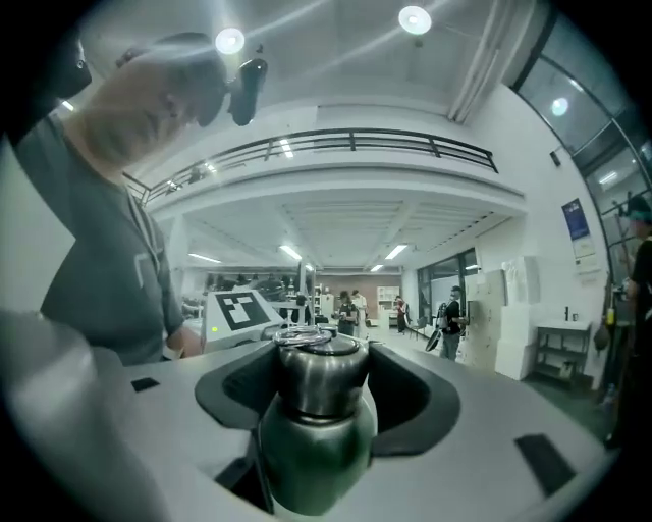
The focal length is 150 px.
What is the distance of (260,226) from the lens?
10.233 feet

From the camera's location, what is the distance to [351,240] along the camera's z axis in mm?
3775

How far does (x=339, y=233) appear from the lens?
344.7cm

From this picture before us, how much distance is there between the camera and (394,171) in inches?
59.27

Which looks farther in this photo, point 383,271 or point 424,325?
point 383,271

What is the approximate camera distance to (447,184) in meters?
1.413

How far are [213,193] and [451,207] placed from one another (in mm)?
3735

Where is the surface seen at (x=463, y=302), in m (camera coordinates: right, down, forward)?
(3.459, 0.898, 3.087)

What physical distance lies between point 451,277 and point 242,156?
5.707m

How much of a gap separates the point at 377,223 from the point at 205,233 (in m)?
3.819

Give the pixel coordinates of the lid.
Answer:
[318, 372]

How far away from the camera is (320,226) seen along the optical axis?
311.7 cm

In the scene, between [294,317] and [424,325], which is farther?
[424,325]

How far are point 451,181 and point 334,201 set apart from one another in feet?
5.206

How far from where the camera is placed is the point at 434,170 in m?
1.418

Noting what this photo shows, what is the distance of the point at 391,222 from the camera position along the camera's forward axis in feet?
8.796

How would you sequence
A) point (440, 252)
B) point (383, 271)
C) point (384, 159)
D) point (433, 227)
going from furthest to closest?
point (383, 271) > point (440, 252) > point (433, 227) > point (384, 159)

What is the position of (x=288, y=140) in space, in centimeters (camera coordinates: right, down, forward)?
(-60.8, -207.5, 207.7)
